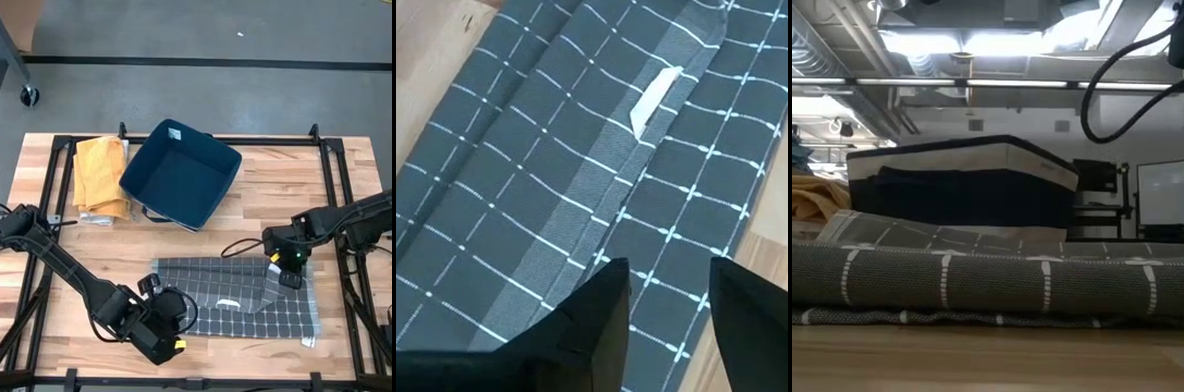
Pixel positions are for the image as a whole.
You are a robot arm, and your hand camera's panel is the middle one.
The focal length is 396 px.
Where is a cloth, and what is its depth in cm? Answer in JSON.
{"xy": [533, 193], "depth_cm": 25.9}
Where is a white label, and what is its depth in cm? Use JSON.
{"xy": [654, 98], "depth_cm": 28.3}
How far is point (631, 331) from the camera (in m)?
0.233
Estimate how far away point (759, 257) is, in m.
0.265
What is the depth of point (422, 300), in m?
0.231
